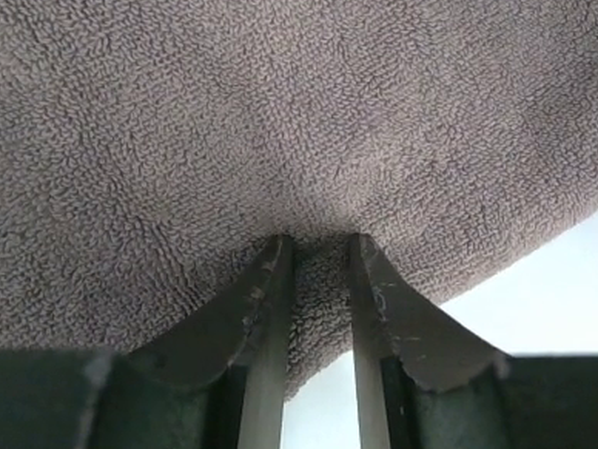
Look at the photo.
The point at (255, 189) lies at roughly 15 centimetres from the camera.
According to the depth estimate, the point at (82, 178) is 14 centimetres from the camera.
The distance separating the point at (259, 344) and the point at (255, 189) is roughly 7 centimetres.
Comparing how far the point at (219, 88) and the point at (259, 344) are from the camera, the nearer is the point at (259, 344).
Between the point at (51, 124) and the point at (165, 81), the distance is 3 centimetres.
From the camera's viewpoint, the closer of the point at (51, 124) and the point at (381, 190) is the point at (51, 124).
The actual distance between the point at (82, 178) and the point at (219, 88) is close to 4 centimetres.
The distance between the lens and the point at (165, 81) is 14 centimetres.
